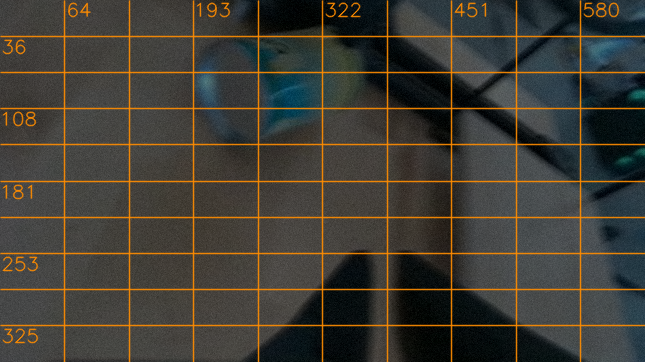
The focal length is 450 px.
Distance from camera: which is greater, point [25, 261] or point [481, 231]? Ranking point [25, 261] and point [481, 231] by depth, the farther comes out as point [481, 231].
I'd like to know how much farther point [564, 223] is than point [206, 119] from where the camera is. Compared with point [206, 119], point [564, 223] is farther from the lens by 109 millimeters.
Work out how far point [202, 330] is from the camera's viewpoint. The camera is separated from point [202, 330] by 239 millimeters.
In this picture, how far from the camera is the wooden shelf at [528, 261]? Seen from the camera, the wooden shelf at [528, 261] lies at a depth of 356 millimeters.
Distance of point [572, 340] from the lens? The image puts point [572, 340] at a depth of 336 millimeters.
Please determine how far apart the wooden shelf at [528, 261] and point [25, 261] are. Taking depth into account, the wooden shelf at [528, 261] and point [25, 261] are 341 millimeters apart.
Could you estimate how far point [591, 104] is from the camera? The distance between the lens and point [591, 104] is 3518 millimeters.
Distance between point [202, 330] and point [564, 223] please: From point [202, 330] to point [564, 223] it is 351 millimeters.
